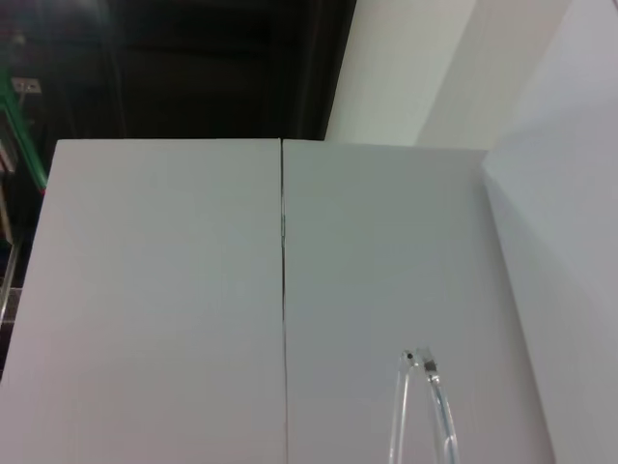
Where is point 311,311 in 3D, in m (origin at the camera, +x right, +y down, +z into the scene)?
(-0.006, 0.118, 0.879)

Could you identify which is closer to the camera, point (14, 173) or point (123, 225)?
point (123, 225)

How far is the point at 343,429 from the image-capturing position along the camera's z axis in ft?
2.626

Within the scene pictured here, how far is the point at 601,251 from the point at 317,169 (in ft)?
1.562

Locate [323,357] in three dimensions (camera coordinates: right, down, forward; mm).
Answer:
(11, 179, 846)

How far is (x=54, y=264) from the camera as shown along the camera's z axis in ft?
2.899

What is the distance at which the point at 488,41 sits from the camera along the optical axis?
139.4cm

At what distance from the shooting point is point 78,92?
14.020 feet

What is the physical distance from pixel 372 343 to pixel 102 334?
387mm

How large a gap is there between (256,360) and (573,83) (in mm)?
560

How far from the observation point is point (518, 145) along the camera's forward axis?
88.9 cm

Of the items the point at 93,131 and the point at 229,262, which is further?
the point at 93,131

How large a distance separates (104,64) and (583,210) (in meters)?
4.009

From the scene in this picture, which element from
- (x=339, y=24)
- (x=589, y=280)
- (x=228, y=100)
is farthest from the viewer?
(x=228, y=100)

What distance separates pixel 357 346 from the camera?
859 mm

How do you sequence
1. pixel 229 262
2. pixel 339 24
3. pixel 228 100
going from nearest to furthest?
pixel 229 262 → pixel 339 24 → pixel 228 100

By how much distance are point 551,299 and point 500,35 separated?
0.773 m

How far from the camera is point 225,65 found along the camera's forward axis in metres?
4.221

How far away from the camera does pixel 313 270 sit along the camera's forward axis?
35.90 inches

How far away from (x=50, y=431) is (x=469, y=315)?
608 millimetres

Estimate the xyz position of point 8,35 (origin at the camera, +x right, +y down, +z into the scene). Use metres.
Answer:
(-2.016, -1.300, 3.868)

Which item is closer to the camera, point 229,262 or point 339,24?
point 229,262

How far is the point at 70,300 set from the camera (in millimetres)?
859
